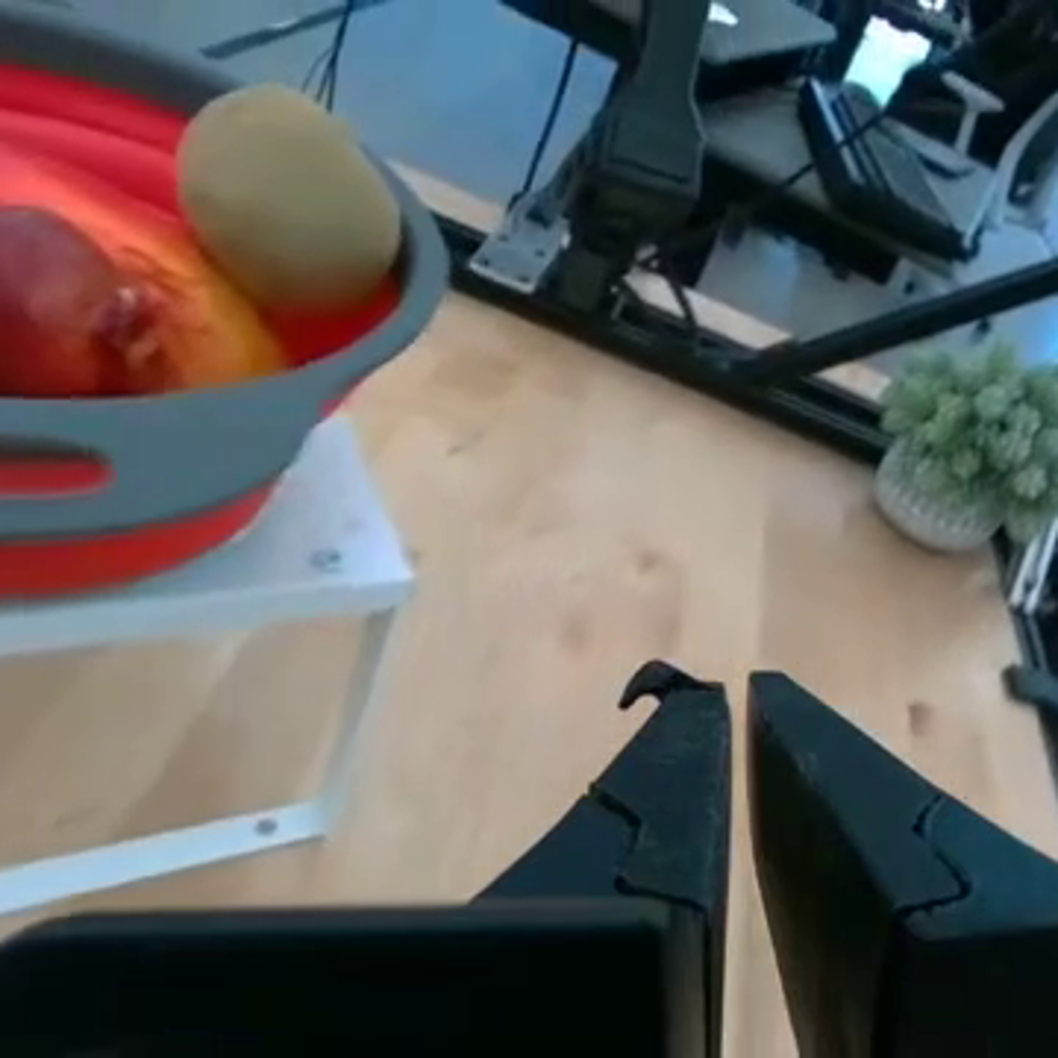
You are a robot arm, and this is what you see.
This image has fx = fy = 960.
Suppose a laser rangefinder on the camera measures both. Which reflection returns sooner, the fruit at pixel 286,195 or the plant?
The fruit.

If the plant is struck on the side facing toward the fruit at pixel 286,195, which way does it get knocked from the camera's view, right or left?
Right.

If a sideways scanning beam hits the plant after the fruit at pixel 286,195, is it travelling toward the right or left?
Right.

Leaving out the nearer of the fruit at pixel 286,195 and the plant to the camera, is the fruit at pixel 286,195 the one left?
No.

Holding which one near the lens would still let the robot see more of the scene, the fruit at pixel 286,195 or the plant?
The fruit.

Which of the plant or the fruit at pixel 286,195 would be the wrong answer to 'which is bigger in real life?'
The fruit.

